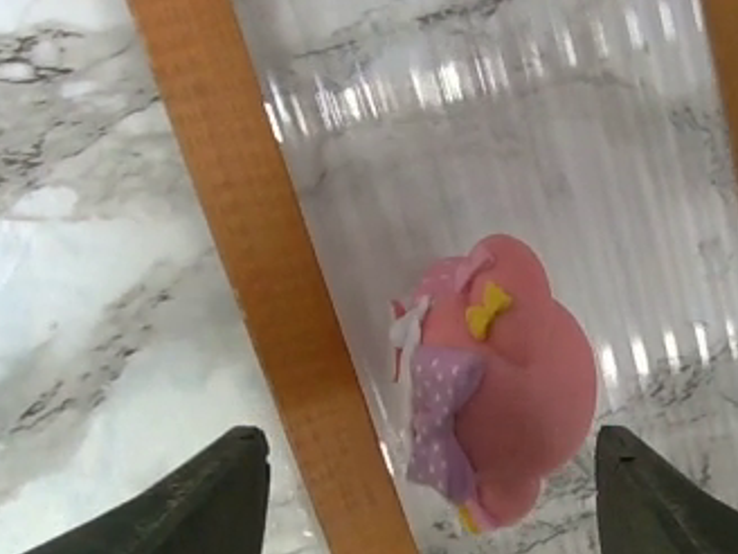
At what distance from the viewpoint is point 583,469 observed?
0.819ft

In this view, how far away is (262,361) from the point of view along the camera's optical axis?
204 millimetres

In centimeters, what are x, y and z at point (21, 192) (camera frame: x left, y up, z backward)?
(7.8, 1.9, -20.9)

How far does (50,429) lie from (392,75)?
11.9 cm

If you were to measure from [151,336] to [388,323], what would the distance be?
58 mm

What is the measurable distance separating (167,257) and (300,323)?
39mm

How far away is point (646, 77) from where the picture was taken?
0.24 m

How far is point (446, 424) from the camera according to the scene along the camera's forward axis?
161 millimetres

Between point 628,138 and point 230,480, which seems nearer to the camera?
point 230,480

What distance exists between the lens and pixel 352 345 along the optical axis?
22.9cm

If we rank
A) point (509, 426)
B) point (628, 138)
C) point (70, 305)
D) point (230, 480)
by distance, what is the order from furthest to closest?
1. point (628, 138)
2. point (70, 305)
3. point (509, 426)
4. point (230, 480)

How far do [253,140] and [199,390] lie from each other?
0.07 meters

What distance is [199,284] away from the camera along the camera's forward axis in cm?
22.0

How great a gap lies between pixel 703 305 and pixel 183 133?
0.503 feet

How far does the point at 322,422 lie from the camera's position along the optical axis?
8.14 inches

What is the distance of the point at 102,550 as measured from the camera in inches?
3.73

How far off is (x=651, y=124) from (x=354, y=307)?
97mm

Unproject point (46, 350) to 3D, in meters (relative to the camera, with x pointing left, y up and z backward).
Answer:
(0.075, -0.017, -0.214)

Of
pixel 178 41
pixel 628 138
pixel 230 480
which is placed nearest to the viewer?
pixel 230 480

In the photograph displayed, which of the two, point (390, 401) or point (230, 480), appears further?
point (390, 401)

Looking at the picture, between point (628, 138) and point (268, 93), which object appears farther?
point (628, 138)

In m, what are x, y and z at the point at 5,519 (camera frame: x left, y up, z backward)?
(0.086, -0.058, -0.216)

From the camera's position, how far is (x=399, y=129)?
0.23 meters
